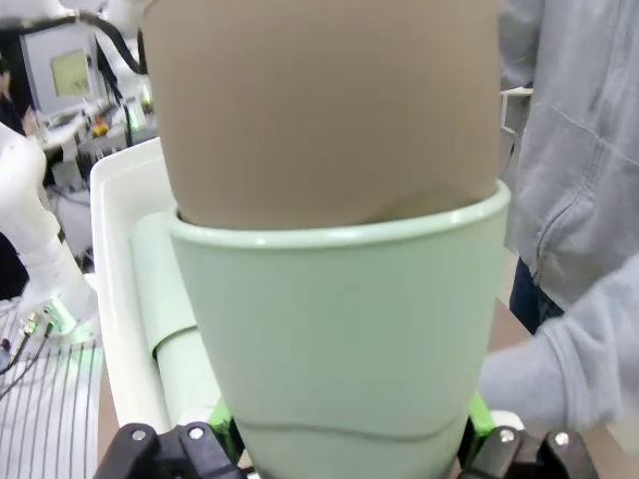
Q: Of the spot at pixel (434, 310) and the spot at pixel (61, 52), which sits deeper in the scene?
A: The spot at pixel (61, 52)
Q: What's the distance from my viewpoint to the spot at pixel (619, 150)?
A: 35.6 cm
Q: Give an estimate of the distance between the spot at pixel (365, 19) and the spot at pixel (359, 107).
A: 1.3 cm
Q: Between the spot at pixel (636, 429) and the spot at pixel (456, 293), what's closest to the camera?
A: The spot at pixel (456, 293)
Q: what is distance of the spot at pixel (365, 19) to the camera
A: 4.9 cm
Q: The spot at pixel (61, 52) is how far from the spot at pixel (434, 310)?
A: 368.8 cm
